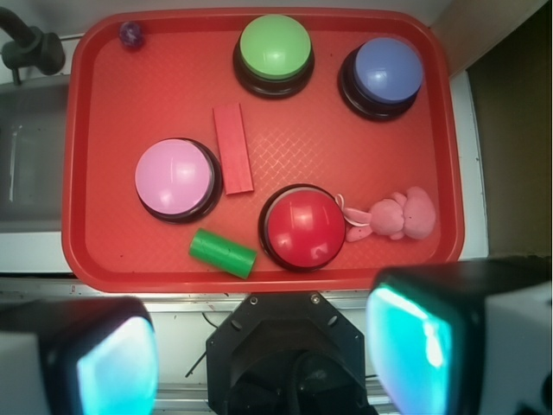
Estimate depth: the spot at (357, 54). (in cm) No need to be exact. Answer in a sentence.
It's 29 centimeters away.
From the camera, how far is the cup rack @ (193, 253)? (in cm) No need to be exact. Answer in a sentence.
I can't find the cup rack in this picture.
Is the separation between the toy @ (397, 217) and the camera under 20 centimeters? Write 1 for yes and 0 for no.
0
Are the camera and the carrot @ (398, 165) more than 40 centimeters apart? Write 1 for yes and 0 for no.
I can't answer that: there isn't a carrot in the photo.
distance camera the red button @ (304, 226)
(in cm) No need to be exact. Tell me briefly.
Estimated at 26 centimeters.
